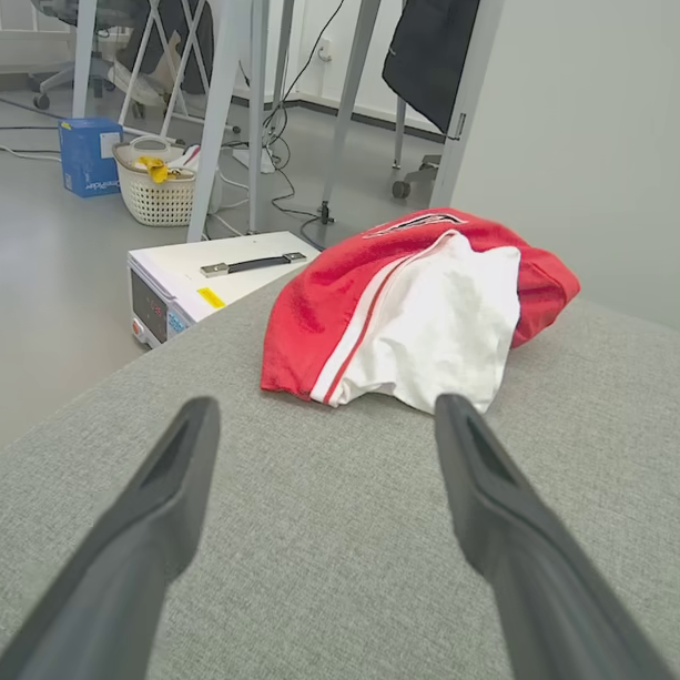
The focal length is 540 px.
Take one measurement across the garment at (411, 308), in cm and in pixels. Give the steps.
Physical size ≈ 17.1 cm
Endpoints: (276, 301), (555, 317)
Size in pixels = √((555 - 276)² + (317 - 301)²) = 279 px
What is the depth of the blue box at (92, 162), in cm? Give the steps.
Physical size ≈ 19.1 cm
Endpoints: (90, 118), (94, 195)
Size in pixels = √((94 - 90)² + (195 - 118)²) = 77 px
Distance = focal length · physical size / size in pixels = 540 · 19.1 / 77 = 133.9 cm
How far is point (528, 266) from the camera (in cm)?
32.1
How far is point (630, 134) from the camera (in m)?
0.593
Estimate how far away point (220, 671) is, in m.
0.192
